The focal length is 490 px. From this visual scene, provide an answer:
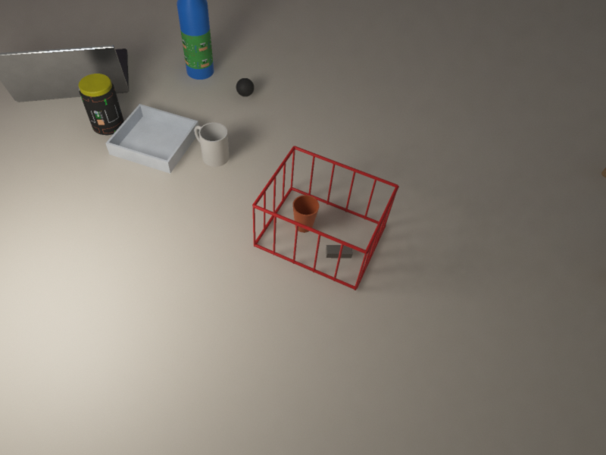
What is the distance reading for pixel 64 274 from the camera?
1.13m

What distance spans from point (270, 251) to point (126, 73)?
81.3 centimetres

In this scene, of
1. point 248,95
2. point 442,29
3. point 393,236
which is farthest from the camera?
point 442,29

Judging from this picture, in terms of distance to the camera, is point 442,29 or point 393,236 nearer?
point 393,236

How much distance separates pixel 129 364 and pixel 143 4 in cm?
139.2

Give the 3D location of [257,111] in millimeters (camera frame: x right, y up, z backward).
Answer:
(-141, 359, -1510)

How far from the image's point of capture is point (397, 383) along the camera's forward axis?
102.9 cm

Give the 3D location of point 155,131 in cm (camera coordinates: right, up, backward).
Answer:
(-42.8, 27.9, -142.4)

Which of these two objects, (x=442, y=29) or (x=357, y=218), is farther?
(x=442, y=29)

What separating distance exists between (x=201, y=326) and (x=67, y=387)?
28.4 centimetres

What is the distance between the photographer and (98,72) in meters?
1.41

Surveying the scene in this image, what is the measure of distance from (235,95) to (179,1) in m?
0.31

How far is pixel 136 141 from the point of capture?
1.40 meters

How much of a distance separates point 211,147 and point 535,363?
0.94m

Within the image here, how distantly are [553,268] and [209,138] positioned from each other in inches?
38.03

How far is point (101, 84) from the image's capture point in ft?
4.28

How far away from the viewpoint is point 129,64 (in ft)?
5.27

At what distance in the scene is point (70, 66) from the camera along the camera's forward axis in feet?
4.47

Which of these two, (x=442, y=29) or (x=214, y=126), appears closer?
(x=214, y=126)

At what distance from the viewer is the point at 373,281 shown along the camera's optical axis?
3.848ft

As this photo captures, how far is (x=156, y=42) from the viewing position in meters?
1.69

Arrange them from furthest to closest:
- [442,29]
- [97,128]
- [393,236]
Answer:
[442,29] → [97,128] → [393,236]

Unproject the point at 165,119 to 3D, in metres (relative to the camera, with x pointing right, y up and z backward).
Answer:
(-0.403, 0.317, -1.436)
